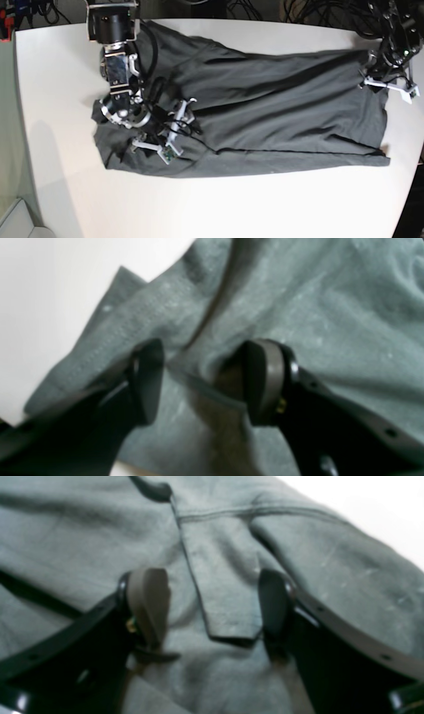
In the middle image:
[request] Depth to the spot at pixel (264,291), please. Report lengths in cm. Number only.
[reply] 11.4
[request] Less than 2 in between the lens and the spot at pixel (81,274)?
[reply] Nope
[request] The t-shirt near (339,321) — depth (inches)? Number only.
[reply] 5.0
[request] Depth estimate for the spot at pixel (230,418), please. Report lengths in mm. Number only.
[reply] 112
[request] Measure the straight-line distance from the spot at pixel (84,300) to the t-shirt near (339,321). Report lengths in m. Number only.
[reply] 0.148
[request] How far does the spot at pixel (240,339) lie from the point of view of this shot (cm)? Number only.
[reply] 11.2
